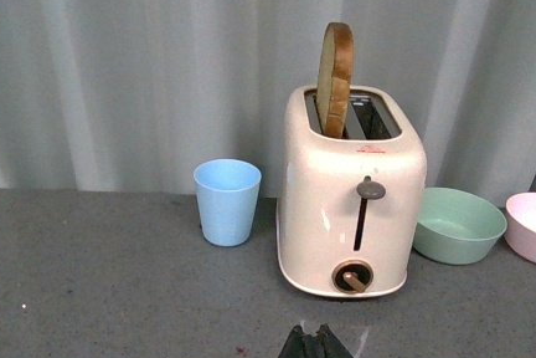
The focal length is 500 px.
Prompt: Is the measured width of the toaster below 6.8 inches? Yes or no?
Response: yes

Prompt: Which way does the toaster need to move, left or right, to be horizontally centred in the photo?
Response: left

